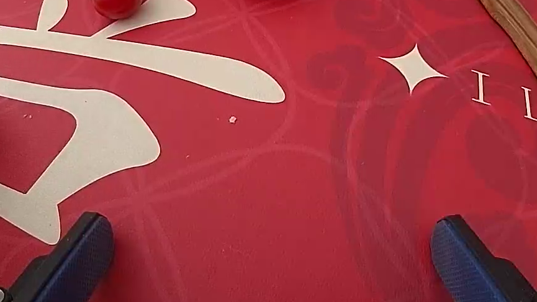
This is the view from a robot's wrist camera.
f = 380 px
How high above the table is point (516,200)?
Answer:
0.0 centimeters.
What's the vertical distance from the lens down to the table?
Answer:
11.5 centimeters.
